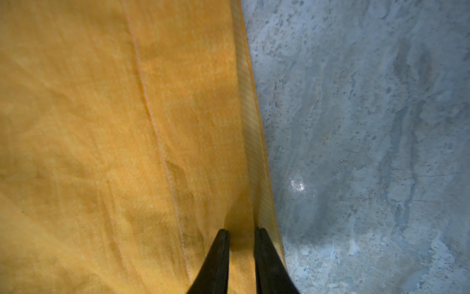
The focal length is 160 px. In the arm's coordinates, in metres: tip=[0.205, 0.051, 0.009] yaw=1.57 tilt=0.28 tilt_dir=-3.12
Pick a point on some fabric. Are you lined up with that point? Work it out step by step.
Fabric: pixel (134, 163)
Going straight down, the gripper lands at: (238, 239)
Gap right in the image ≈ -0.057 m
Gap up in the image ≈ 0.041 m
Image right, in the arm's axes = (cos(yaw), sin(yaw)) = (cos(1.57), sin(1.57)) = (0.001, 1.000)
Image up, in the arm's axes = (-sin(yaw), cos(yaw)) = (-1.000, 0.001)
Move = gap right × image right + gap up × image up = -0.057 × (0.001, 1.000) + 0.041 × (-1.000, 0.001) = (-0.041, -0.057) m
Target = tip + move = (0.205, 0.051) + (-0.041, -0.057) = (0.164, -0.006) m
Distance to move = √((-0.041)² + (-0.057)²) = 0.070 m
Lined up (within 0.02 m)? 0.070 ≥ 0.02, so no
